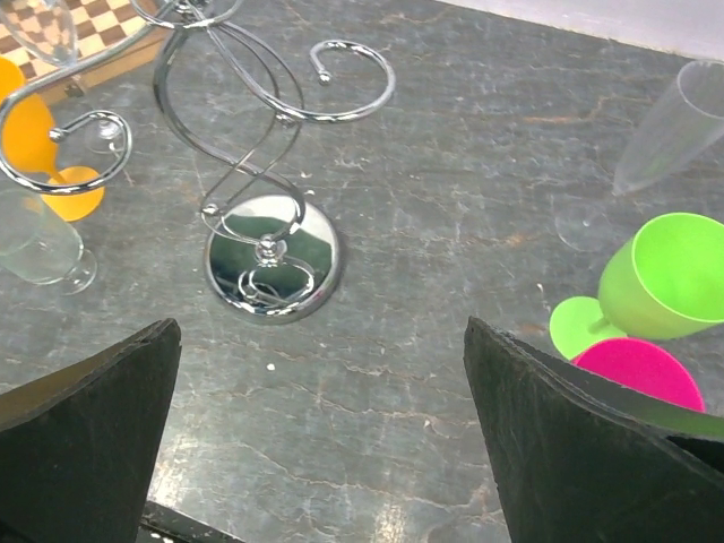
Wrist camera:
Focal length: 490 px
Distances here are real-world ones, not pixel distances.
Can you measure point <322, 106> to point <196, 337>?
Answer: Around 32.1 cm.
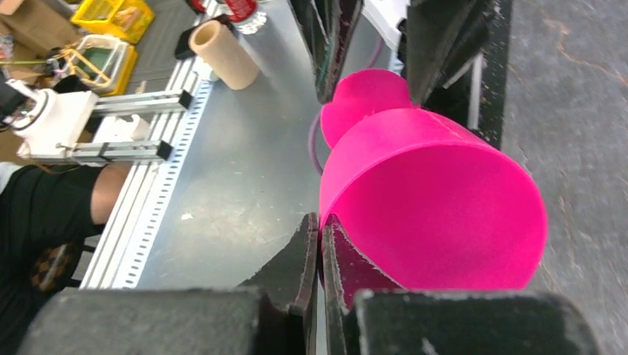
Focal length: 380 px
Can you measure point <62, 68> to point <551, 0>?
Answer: Around 268.2 cm.
